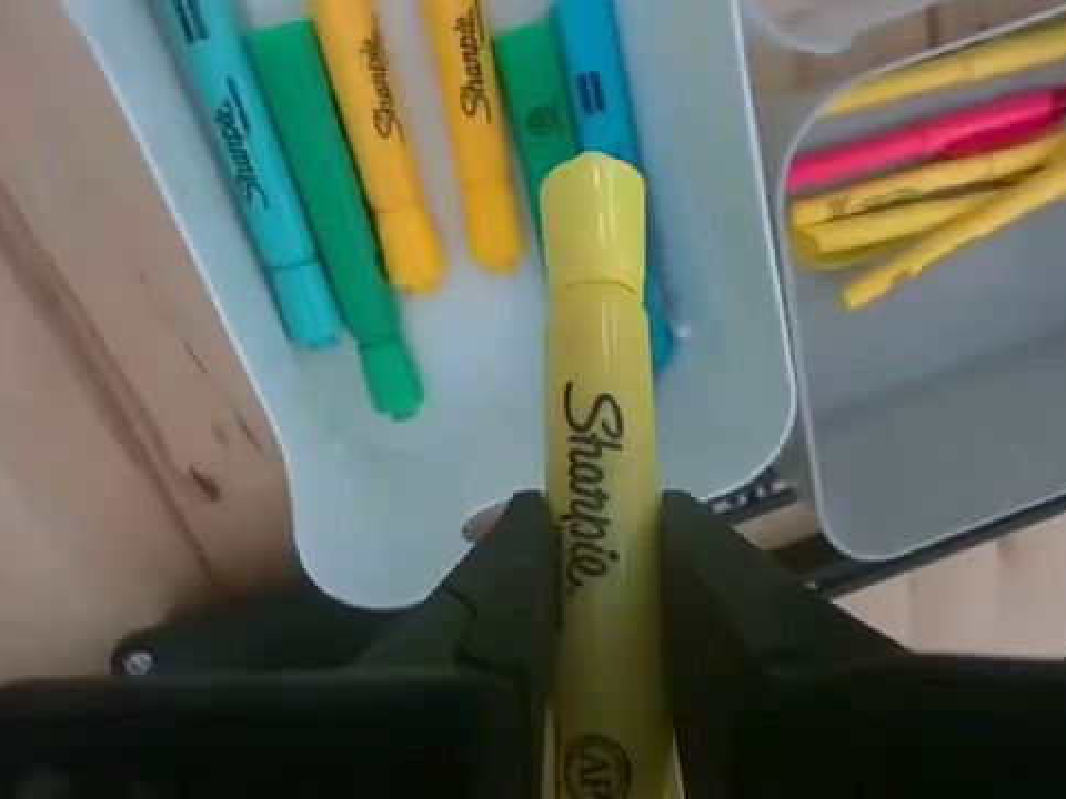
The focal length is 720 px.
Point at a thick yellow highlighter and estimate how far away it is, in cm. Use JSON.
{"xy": [602, 480], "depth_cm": 9.5}
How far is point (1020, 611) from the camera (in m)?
0.35
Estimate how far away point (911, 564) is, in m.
0.32
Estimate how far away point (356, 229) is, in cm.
21.5
